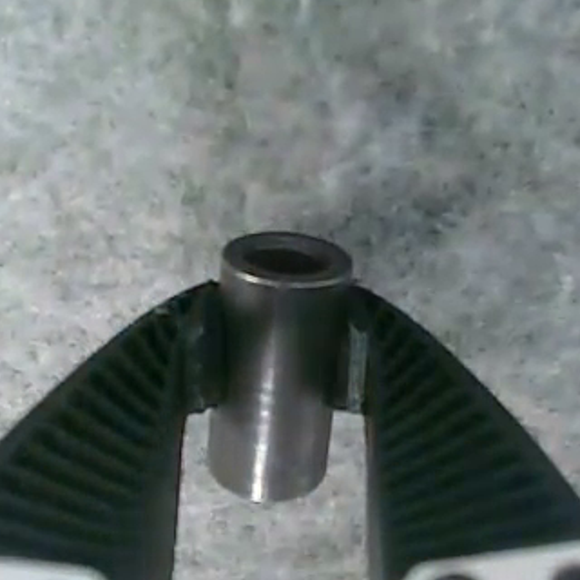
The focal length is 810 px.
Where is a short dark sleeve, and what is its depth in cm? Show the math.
Pixel: (274, 425)
Endpoints: (275, 501), (301, 234)
Span in the image = sqrt((301 - 275)^2 + (501 - 234)^2) = 268 px
Actual span ≈ 4.0 cm
Distance = focal length * actual span / span in the image = 810 * 4.0 / 268 = 12.1 cm
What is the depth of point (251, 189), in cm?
13.1
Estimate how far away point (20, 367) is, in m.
0.147
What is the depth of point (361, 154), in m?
0.128
